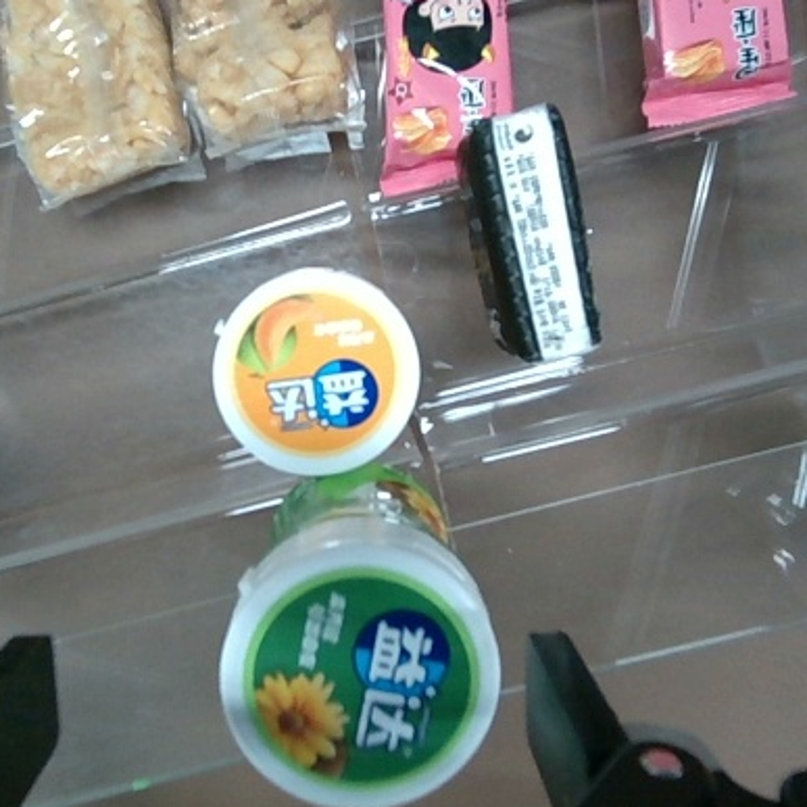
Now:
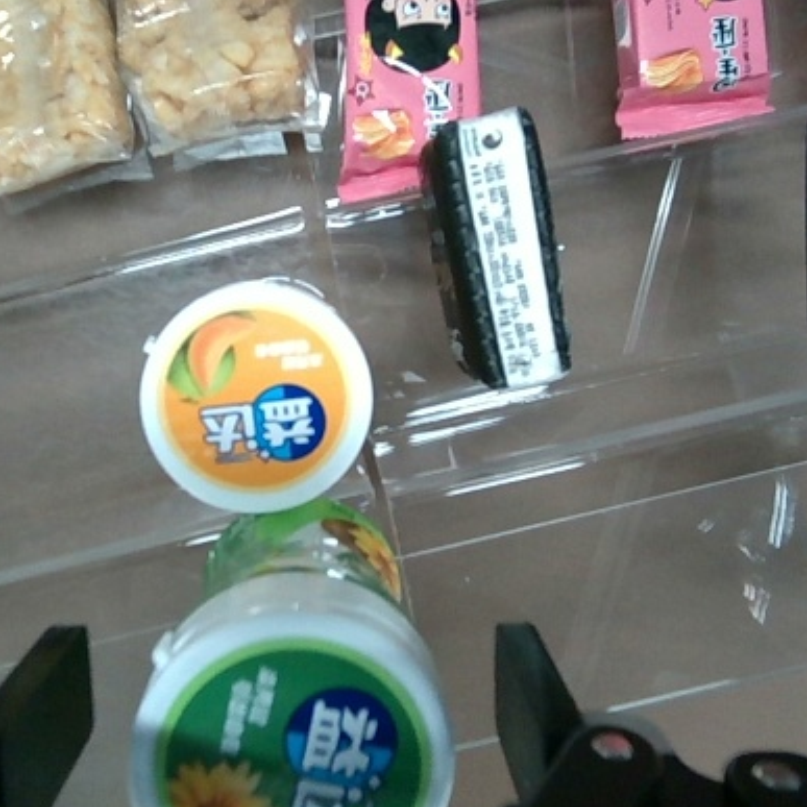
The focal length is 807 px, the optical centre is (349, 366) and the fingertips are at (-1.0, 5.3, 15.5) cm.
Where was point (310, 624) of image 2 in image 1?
[372, 556]
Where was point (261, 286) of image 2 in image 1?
[317, 273]
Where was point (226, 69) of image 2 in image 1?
[274, 76]
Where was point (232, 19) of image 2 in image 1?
[278, 28]
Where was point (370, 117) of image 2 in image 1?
[409, 116]
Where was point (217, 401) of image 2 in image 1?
[281, 375]
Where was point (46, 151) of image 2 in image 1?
[112, 156]
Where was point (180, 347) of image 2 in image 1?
[247, 328]
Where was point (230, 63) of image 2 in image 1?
[278, 70]
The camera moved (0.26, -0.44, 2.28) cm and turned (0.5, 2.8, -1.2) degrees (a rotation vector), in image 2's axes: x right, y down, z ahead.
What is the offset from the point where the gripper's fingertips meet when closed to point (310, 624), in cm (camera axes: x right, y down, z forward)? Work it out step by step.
In image 1: (372, 556)
Lens distortion: small
Without the rotation = (372, 556) rotated by (-0.5, -2.8, 1.2) degrees = (328, 563)
Disparity in y = 563 − 624 = -61 px
Pixels from centre = 563 − 366 = 197 px
Depth = (focal length × move down − pixels from centre × move ahead) ÷ disparity = (807 × (-0.44) − 197 × 2.28) ÷ (-61) = (-355.08 − 449.16) ÷ (-61) = -804.24 ÷ (-61) = 13.2 cm
Right of the camera = (x − centre x) × depth ÷ focal length = (310 − 349) × 13.2 ÷ 807 = -0.6 cm
Down from the camera = (y − centre y) × depth ÷ focal length = (624 − 366) × 13.2 ÷ 807 = 4.2 cm
From the fingertips = (right, down, depth) − fingertips = (-0.6, 4.2, 13.2) − (-1.0, 5.3, 15.5) = (0.4, -1.1, -2.3) cm
Would closing now pinch that exact spot? maybe
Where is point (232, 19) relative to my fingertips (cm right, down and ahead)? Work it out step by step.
In image 1: (278, 28)
Lens distortion: small, but there's too little parallax to triangulate reliably
Estimated depth ≈ 30.2 cm
Right of the camera = (x − centre x) × depth ÷ focal length = (232 − 349) × 30.2 ÷ 807 = -4.4 cm
Down from the camera = (y − centre y) × depth ÷ focal length = (19 − 366) × 30.2 ÷ 807 = -13.0 cm
From the fingertips = (right, down, depth) − fingertips = (-4.4, -13.0, 30.2) − (-1.0, 5.3, 15.5) = (-3.4, -18.3, 14.7) cm
Would closing now pinch that exact spot? no
